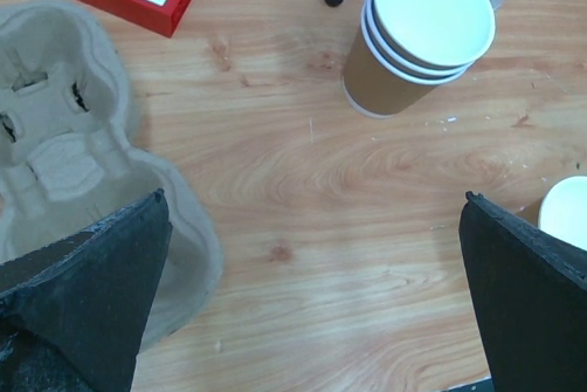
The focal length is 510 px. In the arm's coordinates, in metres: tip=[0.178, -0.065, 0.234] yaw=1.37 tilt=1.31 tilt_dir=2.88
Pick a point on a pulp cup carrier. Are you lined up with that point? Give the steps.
Pulp cup carrier: at (37, 118)
Going straight down, the gripper lands at: (235, 297)
Gap right in the picture ≈ -0.139 m
Gap up in the picture ≈ 0.100 m
Picture right, in the arm's axes = (cos(yaw), sin(yaw)) = (cos(1.37), sin(1.37)) = (0.199, 0.980)
Picture up, in the arm's axes = (-sin(yaw), cos(yaw)) = (-0.980, 0.199)
Move = gap right · picture right + gap up · picture up = -0.139 · (0.199, 0.980) + 0.100 · (-0.980, 0.199) = (-0.126, -0.116) m
Goal = tip + move = (0.178, -0.065) + (-0.126, -0.116) = (0.052, -0.181) m
Length of the move = √((-0.126)² + (-0.116)²) = 0.171 m
Lined up (within 0.02 m)? 0.171 ≥ 0.02, so no
